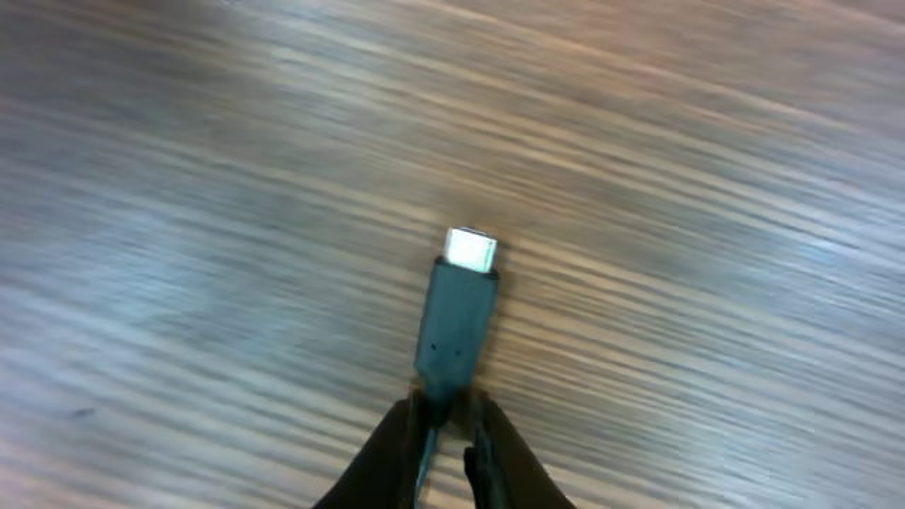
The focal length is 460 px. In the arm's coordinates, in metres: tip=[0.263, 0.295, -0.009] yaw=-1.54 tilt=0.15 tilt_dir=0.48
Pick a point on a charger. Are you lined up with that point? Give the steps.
Charger: pixel (456, 324)
Where the gripper would land: (447, 421)
Offset right in the picture ≈ 0.002 m
Offset up in the picture ≈ 0.023 m
Picture right, in the arm's axes = (cos(yaw), sin(yaw)) = (cos(-1.54), sin(-1.54)) = (0.031, -1.000)
Picture up, in the arm's axes = (-sin(yaw), cos(yaw)) = (1.000, 0.031)
Move = offset right × picture right + offset up × picture up = 0.002 × (0.031, -1.000) + 0.023 × (1.000, 0.031) = (0.023, -0.001) m
Target = tip + move = (0.263, 0.295) + (0.023, -0.001) = (0.286, 0.294) m
Length of the move = √(0.023² + (-0.001)²) = 0.023 m
Lined up (within 0.02 m)? 0.023 ≥ 0.02, so no
